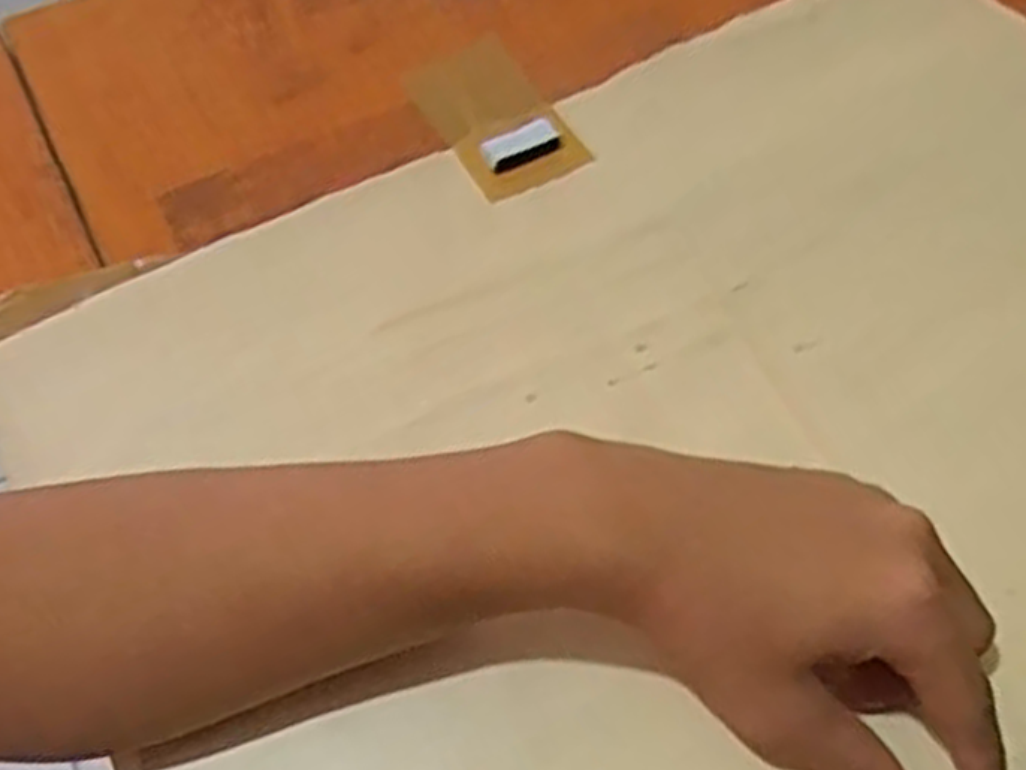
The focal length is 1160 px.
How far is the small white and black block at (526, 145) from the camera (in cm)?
47.7
